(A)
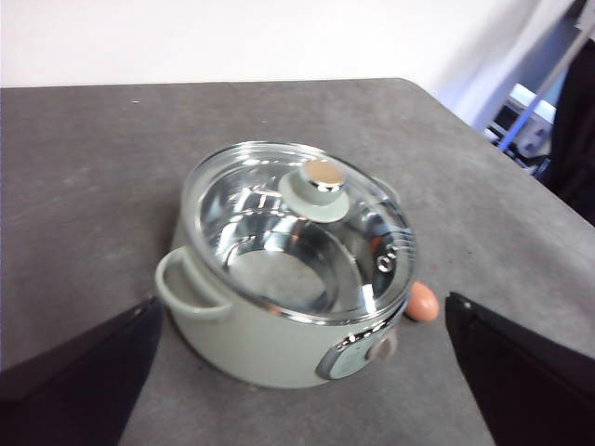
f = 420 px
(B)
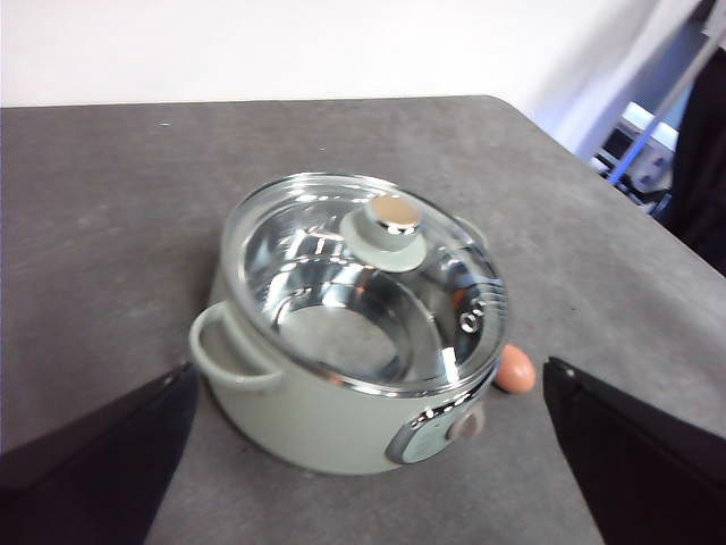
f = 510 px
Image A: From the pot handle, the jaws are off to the right as seen in the photo.
